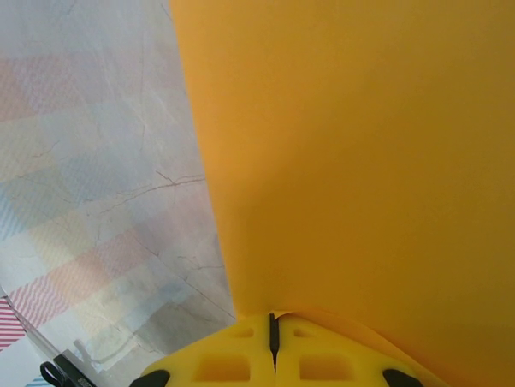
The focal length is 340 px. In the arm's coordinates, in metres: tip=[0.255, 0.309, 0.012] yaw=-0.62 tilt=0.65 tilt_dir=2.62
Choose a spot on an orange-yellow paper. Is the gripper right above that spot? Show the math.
Orange-yellow paper: at (373, 132)
Spot straight below the gripper: (280, 327)
Error right in the picture ≈ 0.019 m
Error up in the picture ≈ 0.061 m
Picture right, in the arm's axes = (cos(yaw), sin(yaw)) = (cos(-0.62), sin(-0.62)) = (0.814, -0.581)
Picture up, in the arm's axes = (-sin(yaw), cos(yaw)) = (0.581, 0.814)
Move = error right × picture right + error up × picture up = 0.019 × (0.814, -0.581) + 0.061 × (0.581, 0.814) = (0.051, 0.039) m
Goal = tip + move = (0.255, 0.309) + (0.051, 0.039) = (0.306, 0.348) m
Distance to move = √(0.051² + 0.039²) = 0.064 m
Lined up (within 0.02 m)? 0.064 ≥ 0.02, so no
